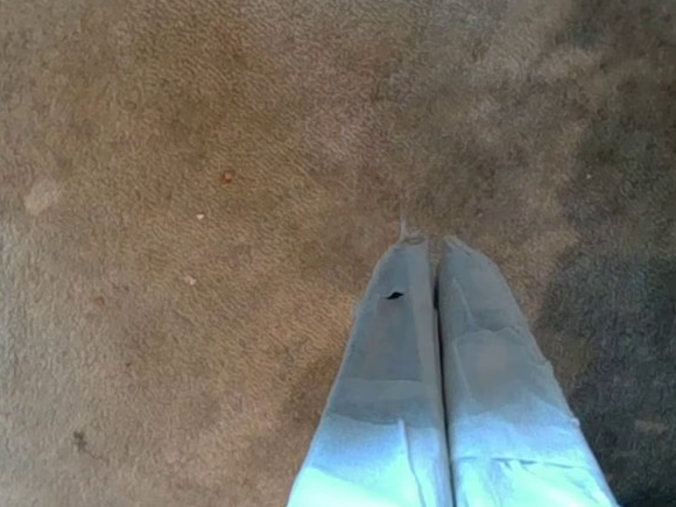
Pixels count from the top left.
the surface at (567, 180) depth estimate: 46.2 cm
the surface at (295, 13) camera range: 45.5 cm
Distance (the surface at (657, 434), the surface at (567, 180)): 18.3 cm
Euclidean distance the surface at (585, 342) to the surface at (22, 451): 38.9 cm
